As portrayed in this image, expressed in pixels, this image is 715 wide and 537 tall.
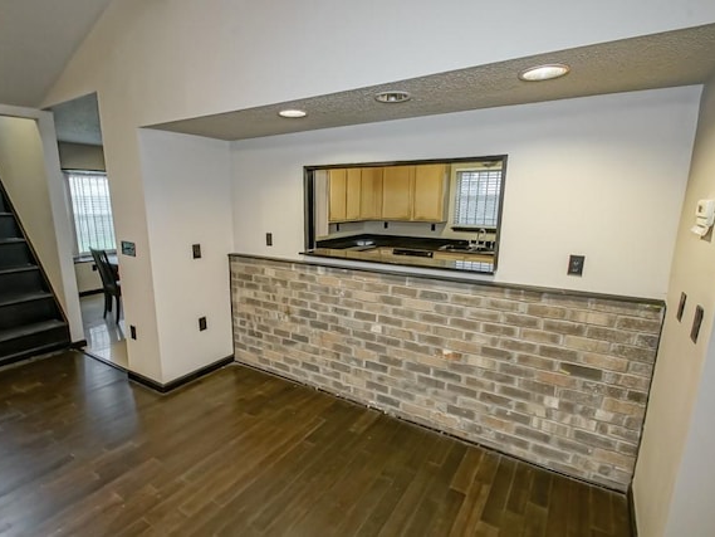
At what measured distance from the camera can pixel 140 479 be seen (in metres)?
2.09

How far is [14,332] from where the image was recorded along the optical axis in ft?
11.6

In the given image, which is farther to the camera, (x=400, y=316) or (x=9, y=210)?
(x=9, y=210)

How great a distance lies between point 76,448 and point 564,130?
11.4ft

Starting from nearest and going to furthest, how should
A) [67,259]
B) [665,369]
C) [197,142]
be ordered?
[665,369]
[197,142]
[67,259]

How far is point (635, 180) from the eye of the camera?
1838mm

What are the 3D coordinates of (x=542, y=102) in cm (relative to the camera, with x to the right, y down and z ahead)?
(97, -88, 198)

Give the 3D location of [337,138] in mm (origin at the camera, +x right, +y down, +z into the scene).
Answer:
(-149, -936, 2664)

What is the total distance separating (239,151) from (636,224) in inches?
113

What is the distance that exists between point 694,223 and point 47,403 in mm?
4190

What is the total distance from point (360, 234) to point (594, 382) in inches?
152

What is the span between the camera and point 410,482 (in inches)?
84.7

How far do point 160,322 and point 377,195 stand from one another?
3.06m

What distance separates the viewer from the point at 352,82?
66.7 inches

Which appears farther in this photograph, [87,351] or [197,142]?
[87,351]

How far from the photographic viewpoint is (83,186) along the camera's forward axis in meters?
5.75

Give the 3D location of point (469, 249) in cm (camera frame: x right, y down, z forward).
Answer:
(138, -23, 462)

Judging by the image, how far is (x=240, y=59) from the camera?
1995mm

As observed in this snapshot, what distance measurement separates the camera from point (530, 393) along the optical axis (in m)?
2.23

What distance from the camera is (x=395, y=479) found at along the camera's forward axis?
2.17 meters

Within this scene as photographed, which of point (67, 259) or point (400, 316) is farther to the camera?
point (67, 259)

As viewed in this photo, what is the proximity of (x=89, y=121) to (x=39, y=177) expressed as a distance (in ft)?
2.68

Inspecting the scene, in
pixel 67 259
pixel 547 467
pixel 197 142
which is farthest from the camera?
pixel 67 259
